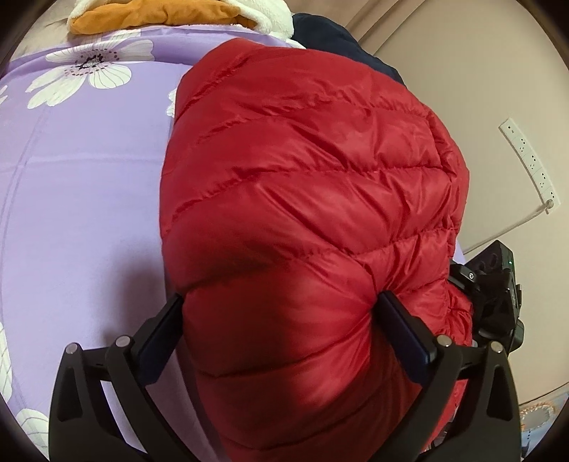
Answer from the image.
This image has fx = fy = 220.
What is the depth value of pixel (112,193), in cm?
Estimated at 14.7 cm.
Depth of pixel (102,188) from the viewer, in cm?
Looks like 14.3 cm.
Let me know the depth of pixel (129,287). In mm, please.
128 mm, roughly.
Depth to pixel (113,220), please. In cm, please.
About 14.0 cm from the camera.
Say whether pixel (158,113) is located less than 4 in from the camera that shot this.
nope
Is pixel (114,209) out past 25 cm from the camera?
nope
